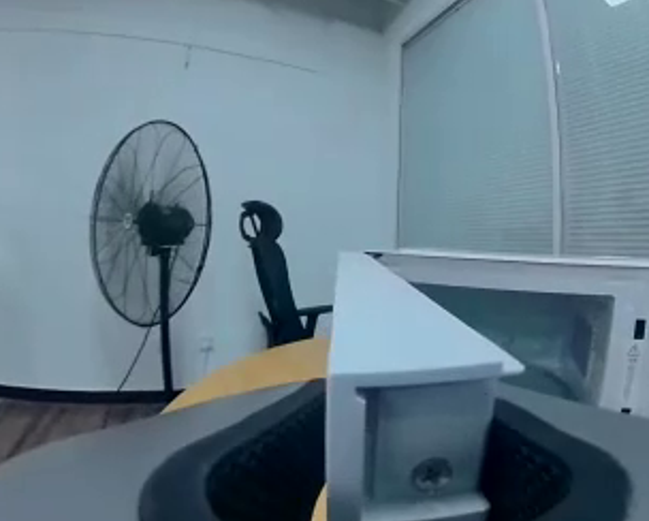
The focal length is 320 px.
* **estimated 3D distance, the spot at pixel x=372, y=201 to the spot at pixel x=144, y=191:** 52.6 in.
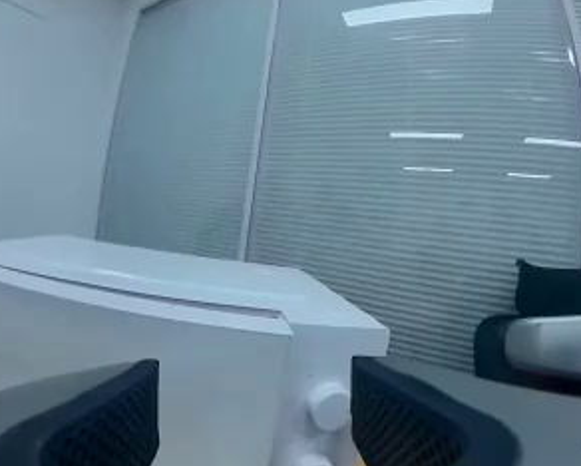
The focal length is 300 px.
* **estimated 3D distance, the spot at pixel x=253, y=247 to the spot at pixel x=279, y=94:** 23.7 in.
